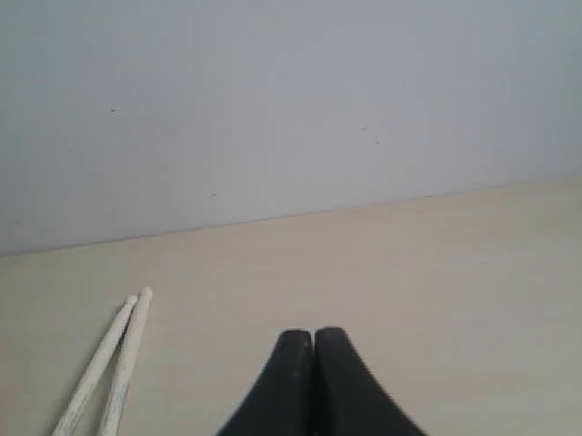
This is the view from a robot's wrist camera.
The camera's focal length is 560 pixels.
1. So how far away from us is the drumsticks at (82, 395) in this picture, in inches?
17.7 inches.
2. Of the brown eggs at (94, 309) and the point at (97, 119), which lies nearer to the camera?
Can't see any brown eggs.
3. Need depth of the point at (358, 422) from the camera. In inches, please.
3.2 inches.
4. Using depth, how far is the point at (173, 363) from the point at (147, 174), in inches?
10.6 inches.
